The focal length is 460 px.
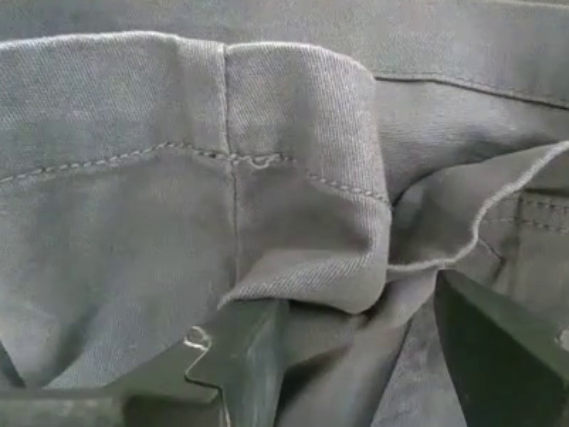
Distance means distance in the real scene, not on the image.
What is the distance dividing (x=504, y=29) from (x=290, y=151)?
7.5 cm

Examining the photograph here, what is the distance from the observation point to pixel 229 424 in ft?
0.197

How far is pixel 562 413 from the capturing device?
0.185ft

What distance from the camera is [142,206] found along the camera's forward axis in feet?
0.385

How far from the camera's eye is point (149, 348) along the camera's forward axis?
12.7 cm

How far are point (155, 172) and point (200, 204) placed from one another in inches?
0.52

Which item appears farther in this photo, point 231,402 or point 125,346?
point 125,346

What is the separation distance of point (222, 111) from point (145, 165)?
2.4 cm

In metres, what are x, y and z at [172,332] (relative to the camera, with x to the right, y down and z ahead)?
(-0.030, 0.032, 0.128)

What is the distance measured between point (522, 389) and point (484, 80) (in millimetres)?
94

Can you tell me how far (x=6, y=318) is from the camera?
0.120 m

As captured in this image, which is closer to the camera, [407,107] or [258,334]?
[258,334]

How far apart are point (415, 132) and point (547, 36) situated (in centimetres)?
4.6

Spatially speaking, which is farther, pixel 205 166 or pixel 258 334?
pixel 205 166

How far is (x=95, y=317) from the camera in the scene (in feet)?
0.414

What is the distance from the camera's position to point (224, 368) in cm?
6.2

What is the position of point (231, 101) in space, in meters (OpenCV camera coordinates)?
(-0.011, -0.025, 0.104)

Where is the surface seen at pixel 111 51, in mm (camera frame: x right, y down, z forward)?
(-35, -33, 98)

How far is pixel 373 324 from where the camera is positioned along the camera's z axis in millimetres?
121

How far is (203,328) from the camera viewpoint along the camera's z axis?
0.247 feet
